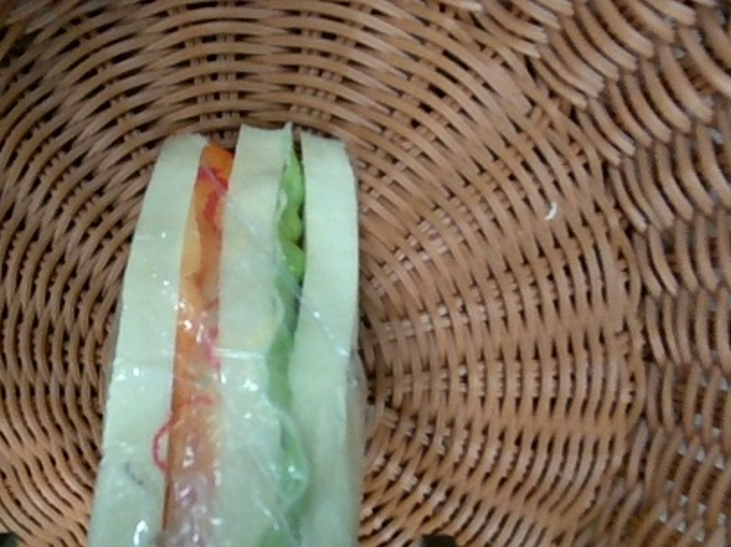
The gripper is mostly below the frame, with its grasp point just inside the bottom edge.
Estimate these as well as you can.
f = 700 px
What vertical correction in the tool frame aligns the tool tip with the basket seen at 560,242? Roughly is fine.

0.07 metres up

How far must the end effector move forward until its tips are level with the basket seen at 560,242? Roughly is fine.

~0.03 metres

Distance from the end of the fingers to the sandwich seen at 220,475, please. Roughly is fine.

~0.04 metres

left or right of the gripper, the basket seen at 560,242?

Right

